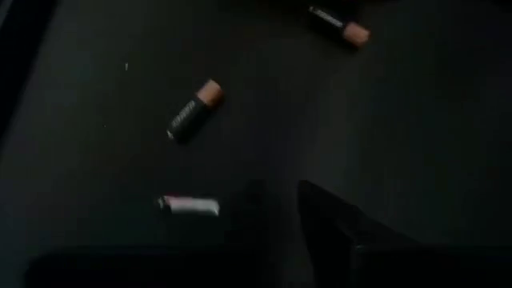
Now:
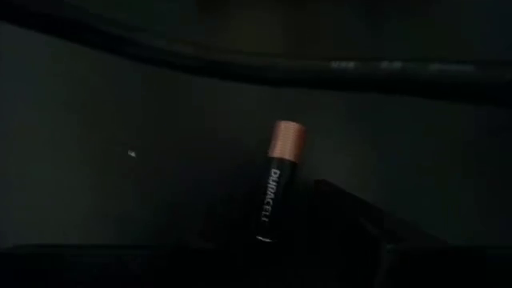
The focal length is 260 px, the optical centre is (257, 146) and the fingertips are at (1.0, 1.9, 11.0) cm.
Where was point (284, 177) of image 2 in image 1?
[196, 109]
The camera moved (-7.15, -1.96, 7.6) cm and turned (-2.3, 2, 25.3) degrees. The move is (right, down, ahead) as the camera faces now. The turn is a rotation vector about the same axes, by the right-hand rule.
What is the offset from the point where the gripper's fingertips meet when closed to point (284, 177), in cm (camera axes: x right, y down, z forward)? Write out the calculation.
In image 1: (196, 109)
Lens distortion: small
Without the rotation = (196, 109) rotated by (2.3, -2, -25.3) degrees = (174, 130)
Parallax in x = 174 - 284 = -110 px
Pixels from centre = 174 - 257 = -83 px
Depth = (focal length · move right - pixels from centre · move ahead) / parallax = (260 · (-7.15) - (-83) · 7.6) / (-110) = (-1859 - (-630.8)) / (-110) = -1228.2 / (-110) = 11.2 cm
Right of the camera = (x - centre x) · depth / focal length = (284 - 257) · 11.2 / 260 = 1.2 cm
Down from the camera = (y - centre y) · depth / focal length = (177 - 146) · 11.2 / 260 = 1.3 cm
From the fingertips = (right, down, depth) - fingertips = (1.2, 1.3, 11.2) - (1.0, 1.9, 11.0) = (0.2, -0.6, 0.2) cm
Is that point where the fingertips would close? yes
